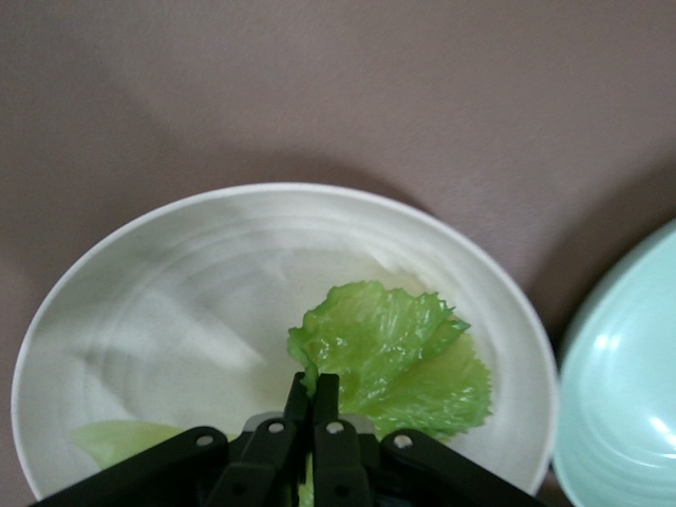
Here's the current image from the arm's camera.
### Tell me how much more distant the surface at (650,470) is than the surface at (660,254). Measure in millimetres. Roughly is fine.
45 mm

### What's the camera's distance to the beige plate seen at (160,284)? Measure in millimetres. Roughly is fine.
171 mm

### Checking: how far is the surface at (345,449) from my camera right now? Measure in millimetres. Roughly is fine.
106 mm

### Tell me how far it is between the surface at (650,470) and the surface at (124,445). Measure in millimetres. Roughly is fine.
270 mm

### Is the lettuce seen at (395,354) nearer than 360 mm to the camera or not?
yes

